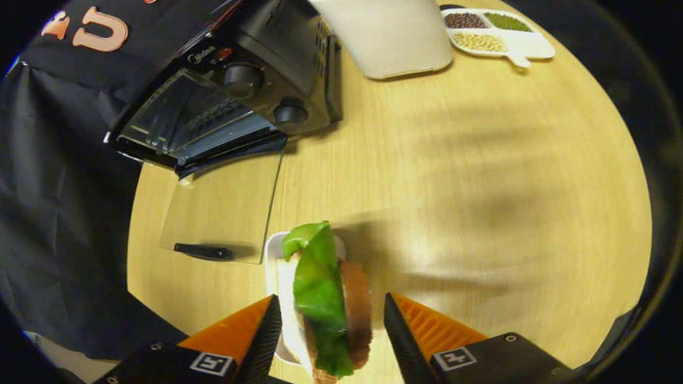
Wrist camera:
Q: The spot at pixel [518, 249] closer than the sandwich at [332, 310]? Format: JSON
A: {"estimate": false}
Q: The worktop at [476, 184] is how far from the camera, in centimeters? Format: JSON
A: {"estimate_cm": 21.5}
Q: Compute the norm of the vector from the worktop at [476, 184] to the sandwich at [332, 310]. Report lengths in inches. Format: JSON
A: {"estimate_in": 7.4}
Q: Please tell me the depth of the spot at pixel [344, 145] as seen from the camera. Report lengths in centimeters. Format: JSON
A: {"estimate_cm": 28.5}
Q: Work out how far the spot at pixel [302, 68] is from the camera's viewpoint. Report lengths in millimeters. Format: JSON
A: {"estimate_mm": 224}
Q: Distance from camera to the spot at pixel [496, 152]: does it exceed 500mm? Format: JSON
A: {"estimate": false}
